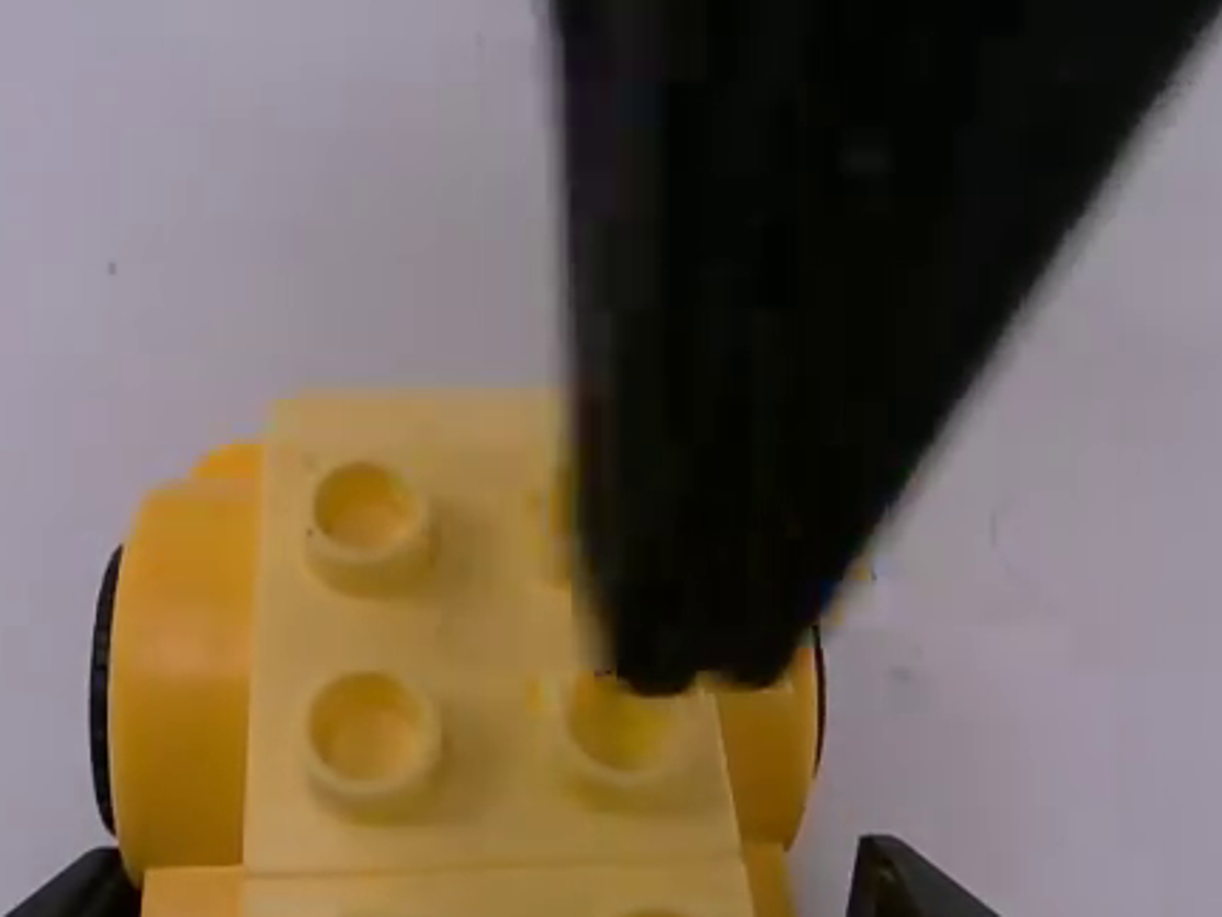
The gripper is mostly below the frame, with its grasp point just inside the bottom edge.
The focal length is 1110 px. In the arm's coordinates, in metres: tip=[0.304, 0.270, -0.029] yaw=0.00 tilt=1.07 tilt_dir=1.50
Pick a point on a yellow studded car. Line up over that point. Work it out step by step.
Yellow studded car: pixel (487, 788)
Going straight down, the gripper lands at: (492, 909)
Offset right in the image ≈ -0.004 m
Offset up in the image ≈ -0.002 m
Image right, in the arm's axes = (cos(yaw), sin(yaw)) = (cos(0.00), sin(0.00)) = (1.000, 0.000)
Image up, in the arm's axes = (-sin(yaw), cos(yaw)) = (0.000, 1.000)
Move = offset right × image right + offset up × image up = -0.004 × (1.000, 0.000) + (-0.002) × (0.000, 1.000) = (-0.004, -0.002) m
Goal = tip + move = (0.304, 0.270) + (-0.004, -0.002) = (0.300, 0.268) m
Distance to move = √((-0.004)² + (-0.002)²) = 0.004 m
Lined up already (within 0.02 m)? 0.004 < 0.02, so yes
